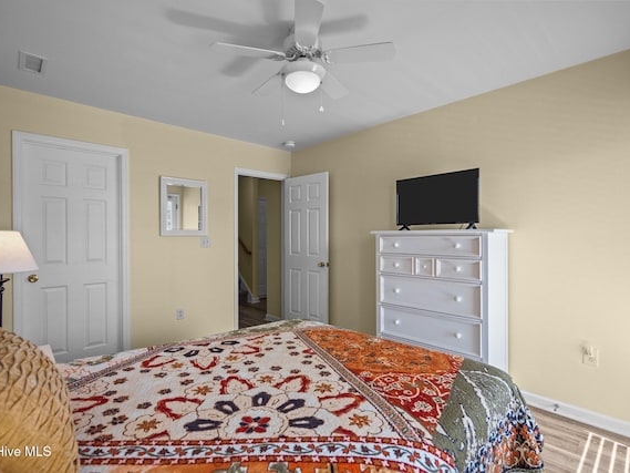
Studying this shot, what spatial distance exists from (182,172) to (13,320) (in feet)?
6.72

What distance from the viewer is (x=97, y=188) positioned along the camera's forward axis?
324 centimetres

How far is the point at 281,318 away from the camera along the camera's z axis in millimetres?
5052

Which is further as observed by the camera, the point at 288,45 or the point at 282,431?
the point at 288,45

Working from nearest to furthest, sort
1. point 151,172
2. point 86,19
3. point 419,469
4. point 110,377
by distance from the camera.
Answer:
point 419,469, point 110,377, point 86,19, point 151,172

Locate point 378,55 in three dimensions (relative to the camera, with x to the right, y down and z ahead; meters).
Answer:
(0.35, -1.01, 1.88)

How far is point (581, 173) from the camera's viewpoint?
248 cm

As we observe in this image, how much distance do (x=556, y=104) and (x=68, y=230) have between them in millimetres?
4266

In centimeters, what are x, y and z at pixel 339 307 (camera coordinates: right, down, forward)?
(30, 88, 416)

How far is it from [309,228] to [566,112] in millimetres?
2802

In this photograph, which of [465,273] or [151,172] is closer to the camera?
[465,273]

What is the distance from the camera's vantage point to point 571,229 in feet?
8.30

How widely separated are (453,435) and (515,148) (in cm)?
248

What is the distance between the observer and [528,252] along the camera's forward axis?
8.96ft

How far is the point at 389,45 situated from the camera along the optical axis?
178cm

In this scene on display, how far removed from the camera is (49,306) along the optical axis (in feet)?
9.65

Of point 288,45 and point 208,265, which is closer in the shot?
point 288,45

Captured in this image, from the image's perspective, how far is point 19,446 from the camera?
0.70 m

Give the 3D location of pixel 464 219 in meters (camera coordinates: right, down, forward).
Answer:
(1.24, -0.14, 2.83)

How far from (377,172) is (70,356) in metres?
3.58

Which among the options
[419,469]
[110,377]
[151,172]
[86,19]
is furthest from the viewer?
[151,172]

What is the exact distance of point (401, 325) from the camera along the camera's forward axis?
122 inches

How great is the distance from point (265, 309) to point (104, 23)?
4873 millimetres
